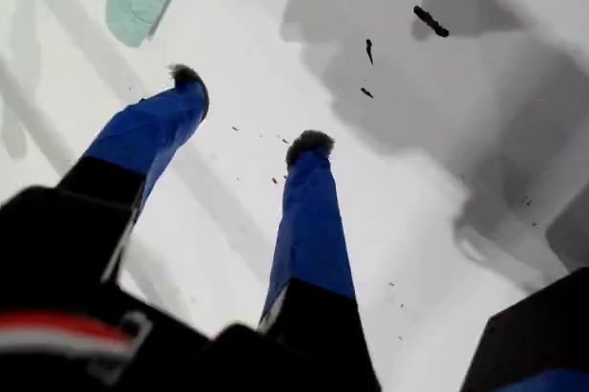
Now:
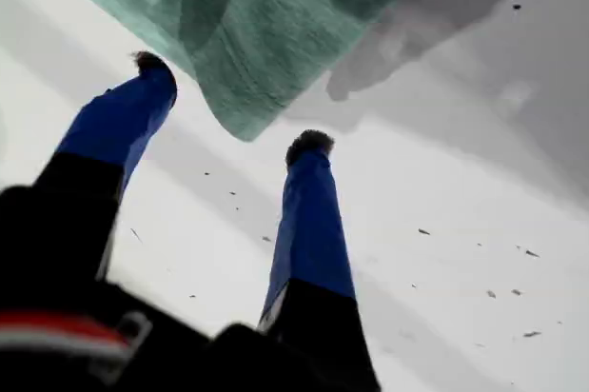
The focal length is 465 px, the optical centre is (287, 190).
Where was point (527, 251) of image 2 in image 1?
[282, 138]
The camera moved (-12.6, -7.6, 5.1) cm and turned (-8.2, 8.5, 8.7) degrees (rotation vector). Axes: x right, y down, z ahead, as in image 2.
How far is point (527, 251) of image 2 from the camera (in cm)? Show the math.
Same point in image 1: (282, 138)
Lens distortion: small
With the camera's turn undone = (282, 138) rotated by (8.2, -8.5, -8.7) degrees = (198, 75)
Disparity in x = 198 - 527 = -329 px
Pixels from centre = 198 - 287 = -89 px
Depth = (focal length × move right - pixels from centre × move ahead) / disparity = (465 × (-12.6) - (-89) × 5.1) / (-329) = (-5859 - (-453.9)) / (-329) = -5405.1 / (-329) = 16.4 cm
